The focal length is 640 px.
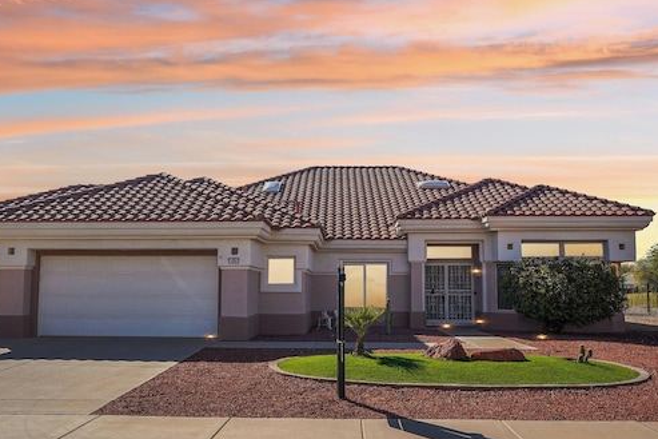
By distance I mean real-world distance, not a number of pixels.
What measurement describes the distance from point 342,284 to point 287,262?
1127 centimetres

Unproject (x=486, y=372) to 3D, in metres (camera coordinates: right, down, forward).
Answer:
(2.90, 2.84, 11.88)

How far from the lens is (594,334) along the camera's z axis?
21480mm

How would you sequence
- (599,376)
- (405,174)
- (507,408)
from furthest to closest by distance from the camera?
(405,174), (599,376), (507,408)

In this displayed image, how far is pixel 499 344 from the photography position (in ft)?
58.0

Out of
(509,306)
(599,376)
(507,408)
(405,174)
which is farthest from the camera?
(405,174)

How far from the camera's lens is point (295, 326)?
20.6 metres

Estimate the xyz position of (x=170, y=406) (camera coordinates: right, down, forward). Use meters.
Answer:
(-2.36, 2.78, 9.42)

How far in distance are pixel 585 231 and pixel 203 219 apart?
43.1ft

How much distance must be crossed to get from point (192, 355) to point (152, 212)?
5.92 meters

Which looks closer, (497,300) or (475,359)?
(475,359)

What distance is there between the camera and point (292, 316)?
20.7 meters

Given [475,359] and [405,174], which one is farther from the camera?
[405,174]

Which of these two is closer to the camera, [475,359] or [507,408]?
[507,408]

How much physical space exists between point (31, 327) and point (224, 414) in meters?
12.4

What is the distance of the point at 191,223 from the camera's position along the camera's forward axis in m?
18.5

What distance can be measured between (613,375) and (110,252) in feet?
46.3

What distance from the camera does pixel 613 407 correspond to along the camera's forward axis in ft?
31.7

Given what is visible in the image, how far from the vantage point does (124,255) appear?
19.4 m

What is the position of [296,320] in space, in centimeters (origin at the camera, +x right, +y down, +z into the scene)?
(-104, 328, 2067)

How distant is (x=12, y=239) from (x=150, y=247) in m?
4.18

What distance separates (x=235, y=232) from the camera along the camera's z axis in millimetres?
18505

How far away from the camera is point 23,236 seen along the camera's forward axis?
1896 cm
